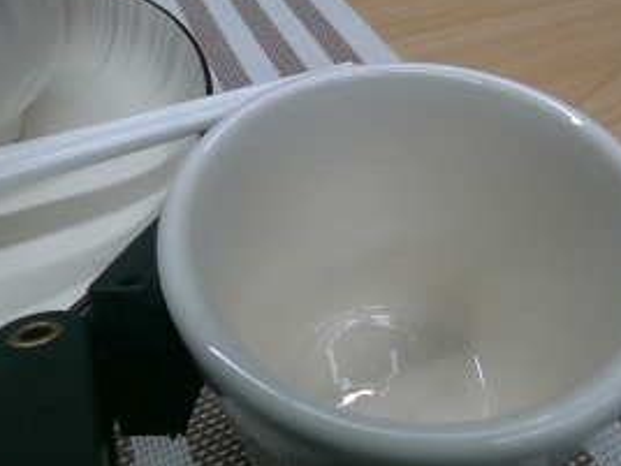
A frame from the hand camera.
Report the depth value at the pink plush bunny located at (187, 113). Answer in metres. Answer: I can't see the pink plush bunny here.
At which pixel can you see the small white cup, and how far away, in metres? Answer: (415, 284), 0.108m
